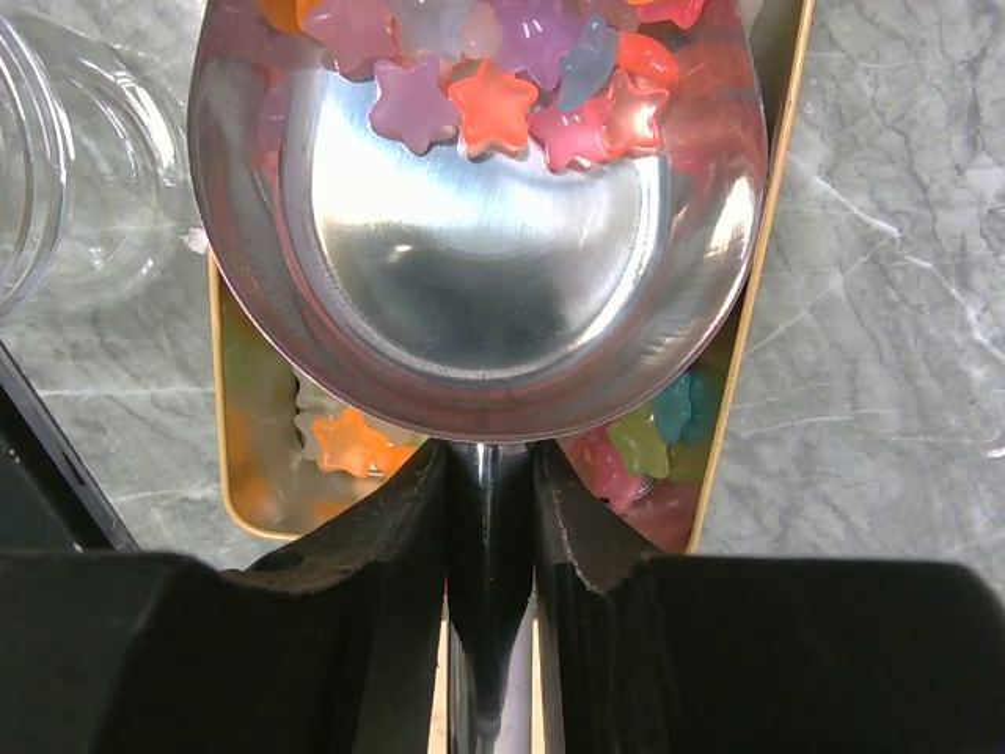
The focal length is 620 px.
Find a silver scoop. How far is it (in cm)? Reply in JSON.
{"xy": [493, 299], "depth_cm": 14.5}
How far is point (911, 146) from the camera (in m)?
0.18
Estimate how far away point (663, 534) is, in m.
0.17
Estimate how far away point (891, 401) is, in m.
0.20
